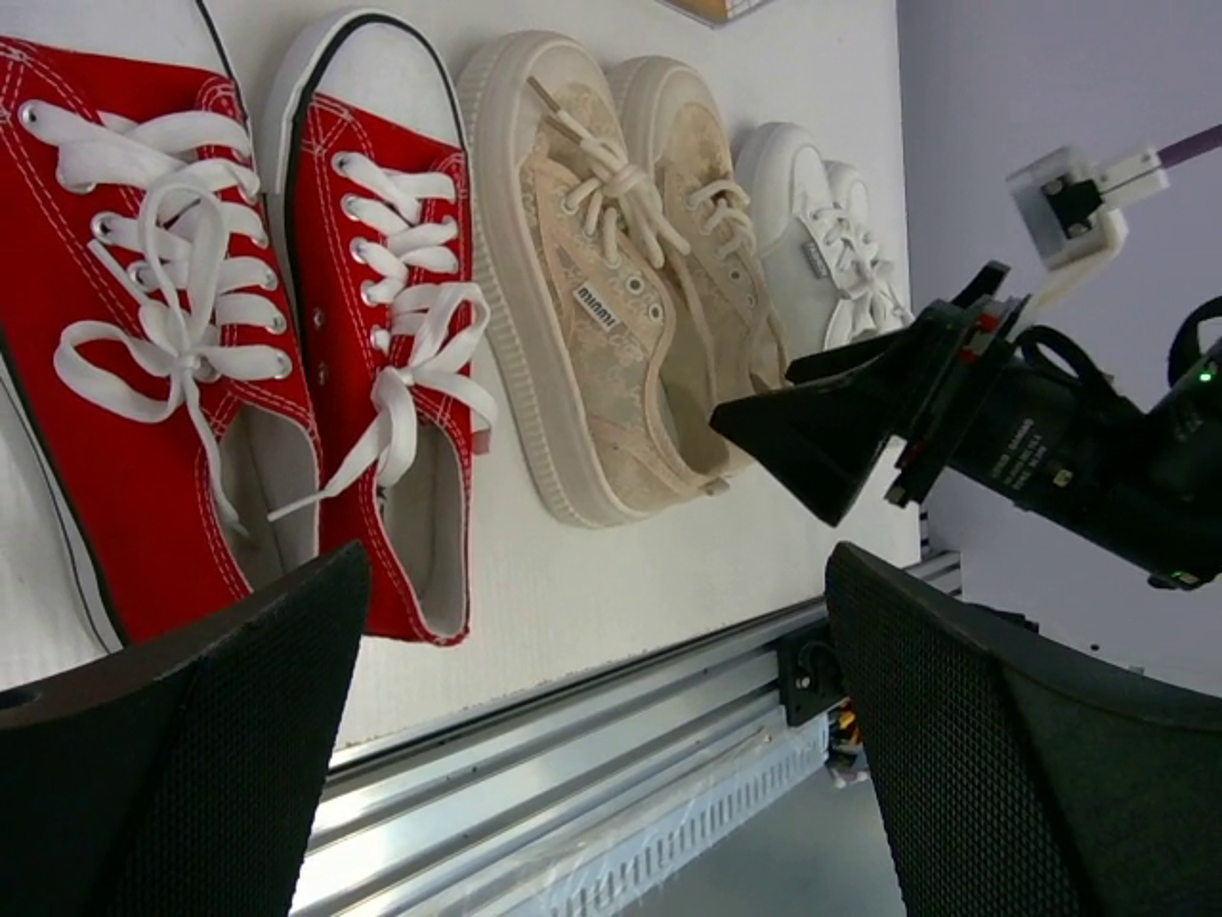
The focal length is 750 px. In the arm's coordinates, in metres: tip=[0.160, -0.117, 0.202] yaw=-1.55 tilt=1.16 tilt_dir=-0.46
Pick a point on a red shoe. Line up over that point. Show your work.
Red shoe: at (363, 153)
Where the gripper would land: (301, 539)
Error right in the image ≈ 0.025 m
Error up in the image ≈ 0.141 m
Image right, in the arm's axes = (cos(yaw), sin(yaw)) = (cos(-1.55), sin(-1.55)) = (0.021, -1.000)
Image up, in the arm's axes = (-sin(yaw), cos(yaw)) = (1.000, 0.021)
Move = error right · image right + error up · image up = 0.025 · (0.021, -1.000) + 0.141 · (1.000, 0.021) = (0.142, -0.022) m
New position = tip + move = (0.160, -0.117) + (0.142, -0.022) = (0.302, -0.139) m
Distance to move = √(0.142² + (-0.022)²) = 0.144 m
Lined up before moving (within 0.02 m)? 0.144 ≥ 0.02, so no
